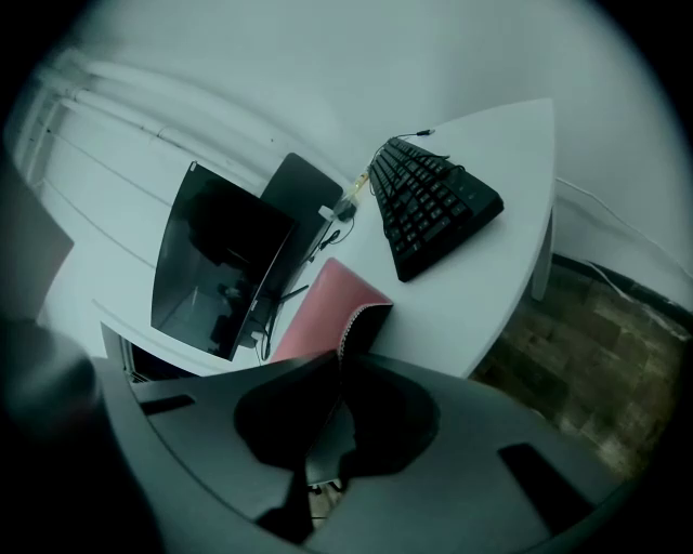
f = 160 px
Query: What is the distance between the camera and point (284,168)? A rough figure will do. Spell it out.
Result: Four hundred eighty-one millimetres
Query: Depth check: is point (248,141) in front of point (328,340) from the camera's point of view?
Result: No
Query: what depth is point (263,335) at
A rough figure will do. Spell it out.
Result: Six hundred forty-eight millimetres
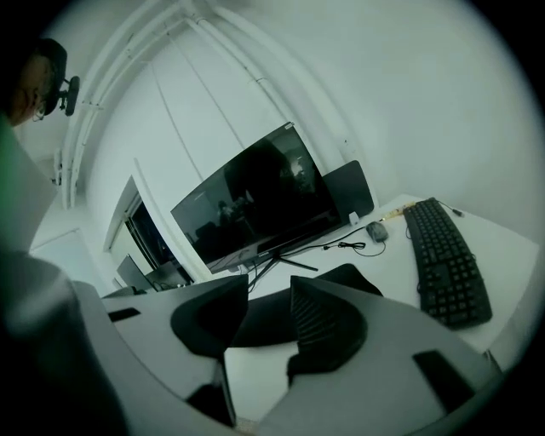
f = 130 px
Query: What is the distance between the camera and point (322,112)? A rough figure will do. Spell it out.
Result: Four hundred sixty-three millimetres
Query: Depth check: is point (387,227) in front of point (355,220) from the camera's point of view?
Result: Yes
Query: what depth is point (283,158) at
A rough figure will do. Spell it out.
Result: Three hundred eighty-four millimetres
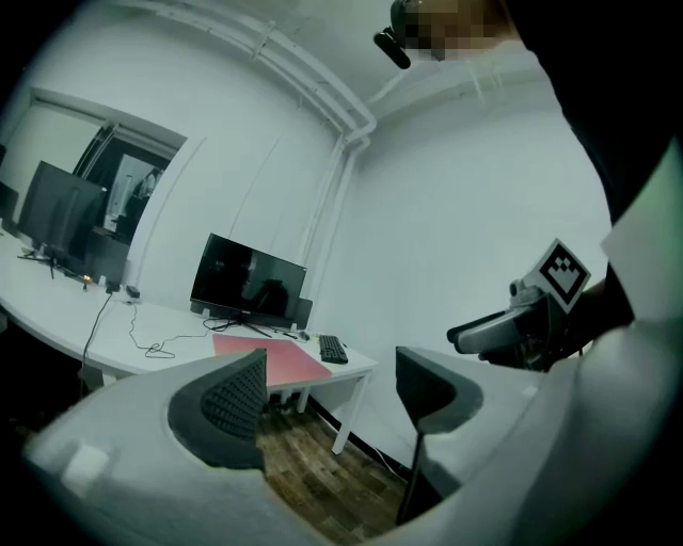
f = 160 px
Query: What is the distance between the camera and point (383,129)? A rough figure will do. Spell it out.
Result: One thousand seven hundred ninety-five millimetres
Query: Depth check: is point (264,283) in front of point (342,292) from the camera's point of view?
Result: Yes
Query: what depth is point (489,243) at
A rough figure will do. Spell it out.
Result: Seven hundred fifty millimetres
